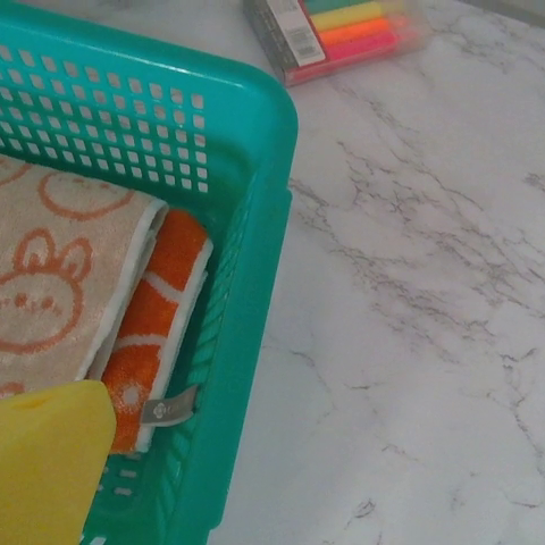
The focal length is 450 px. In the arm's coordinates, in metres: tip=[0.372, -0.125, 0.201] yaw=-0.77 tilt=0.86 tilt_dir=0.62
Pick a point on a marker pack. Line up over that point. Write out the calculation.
Marker pack: at (334, 30)
Spot straight below the gripper: (274, 416)
Offset right in the image ~ 0.030 m
Offset up in the image ~ 0.287 m
Image right, in the arm's axes = (cos(yaw), sin(yaw)) = (cos(-0.77), sin(-0.77)) = (0.718, -0.696)
Image up, in the arm's axes = (-sin(yaw), cos(yaw)) = (0.696, 0.718)
Move = offset right * image right + offset up * image up = 0.030 * (0.718, -0.696) + 0.287 * (0.696, 0.718) = (0.221, 0.185) m
Target = tip + move = (0.372, -0.125) + (0.221, 0.185) = (0.593, 0.060) m
Length of the move = sqrt(0.221**2 + 0.185**2) = 0.288 m
Lined up already (within 0.02 m)? 0.288 >= 0.02, so no
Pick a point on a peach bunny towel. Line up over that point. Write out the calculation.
Peach bunny towel: at (39, 284)
Spot straight below the gripper: (274, 416)
Offset right in the image ~ -0.127 m
Offset up in the image ~ 0.062 m
Image right, in the arm's axes = (cos(yaw), sin(yaw)) = (cos(-0.77), sin(-0.77)) = (0.718, -0.696)
Image up, in the arm's axes = (-sin(yaw), cos(yaw)) = (0.696, 0.718)
Move = offset right * image right + offset up * image up = -0.127 * (0.718, -0.696) + 0.062 * (0.696, 0.718) = (-0.048, 0.133) m
Target = tip + move = (0.372, -0.125) + (-0.048, 0.133) = (0.324, 0.008) m
Length of the move = sqrt((-0.048)**2 + 0.133**2) = 0.141 m
Lined up already (within 0.02 m)? 0.141 >= 0.02, so no
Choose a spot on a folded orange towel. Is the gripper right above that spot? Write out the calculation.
Folded orange towel: at (158, 318)
Spot straight below the gripper: (274, 416)
Offset right in the image ~ -0.070 m
Offset up in the image ~ 0.051 m
Image right, in the arm's axes = (cos(yaw), sin(yaw)) = (cos(-0.77), sin(-0.77)) = (0.718, -0.696)
Image up, in the arm's axes = (-sin(yaw), cos(yaw)) = (0.696, 0.718)
Move = offset right * image right + offset up * image up = -0.070 * (0.718, -0.696) + 0.051 * (0.696, 0.718) = (-0.015, 0.085) m
Target = tip + move = (0.372, -0.125) + (-0.015, 0.085) = (0.357, -0.040) m
Length of the move = sqrt((-0.015)**2 + 0.085**2) = 0.086 m
Lined up (within 0.02 m)? 0.086 >= 0.02, so no
